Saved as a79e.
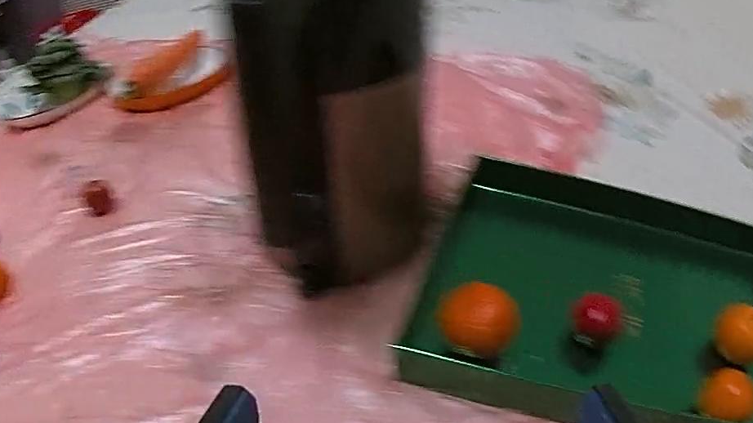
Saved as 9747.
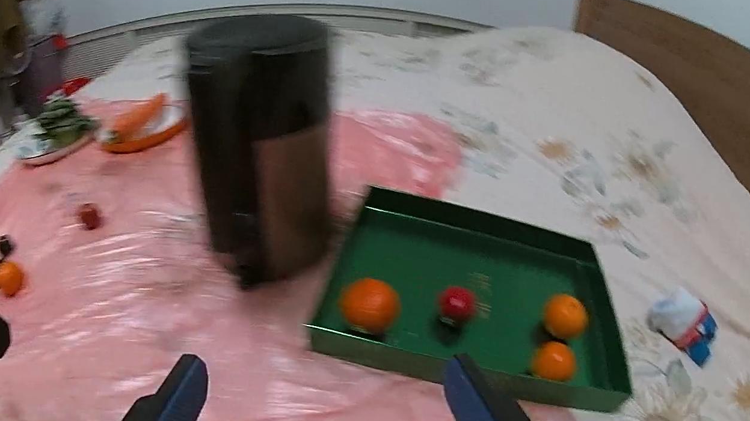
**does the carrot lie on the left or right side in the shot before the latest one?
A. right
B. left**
B. left

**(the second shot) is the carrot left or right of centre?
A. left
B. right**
A. left

